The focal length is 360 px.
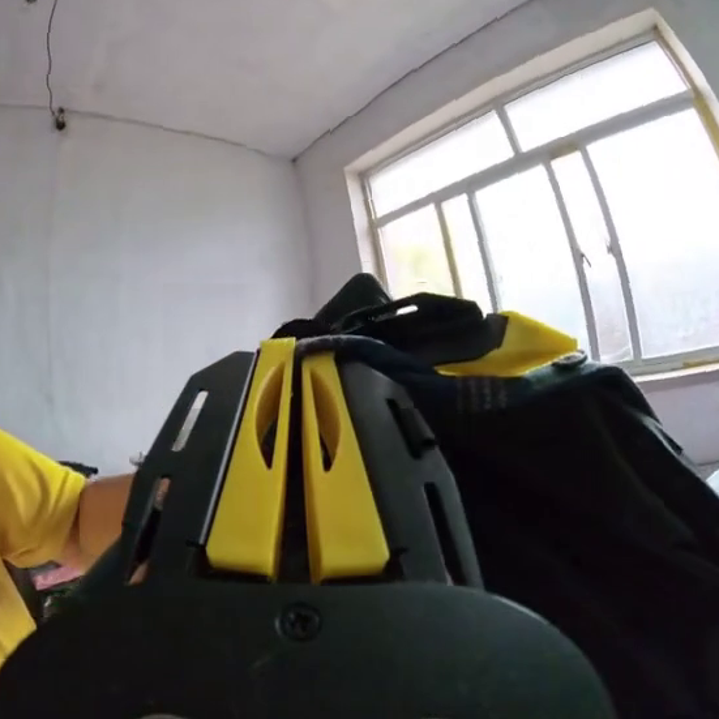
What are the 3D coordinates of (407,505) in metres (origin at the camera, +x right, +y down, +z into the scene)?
(0.010, 0.029, 0.071)

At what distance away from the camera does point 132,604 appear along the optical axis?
4.1cm

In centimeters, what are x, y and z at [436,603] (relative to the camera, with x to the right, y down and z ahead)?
(1.3, 3.8, 5.0)

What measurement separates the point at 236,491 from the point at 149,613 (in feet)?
0.10

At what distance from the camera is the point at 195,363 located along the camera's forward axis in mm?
2476

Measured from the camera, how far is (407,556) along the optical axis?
0.204 feet

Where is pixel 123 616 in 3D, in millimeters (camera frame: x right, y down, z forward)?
(-33, 40, 39)

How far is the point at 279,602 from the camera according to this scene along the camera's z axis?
47 mm

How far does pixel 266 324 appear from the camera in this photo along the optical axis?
2.94m

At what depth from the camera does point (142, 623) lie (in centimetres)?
3.9

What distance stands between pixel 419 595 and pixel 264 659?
25mm

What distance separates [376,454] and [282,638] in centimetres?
4.3

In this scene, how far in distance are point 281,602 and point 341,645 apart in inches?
0.43

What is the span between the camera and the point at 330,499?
70 millimetres

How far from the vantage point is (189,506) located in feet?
0.20

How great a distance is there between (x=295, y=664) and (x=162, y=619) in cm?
2.0

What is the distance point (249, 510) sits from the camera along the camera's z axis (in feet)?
0.21
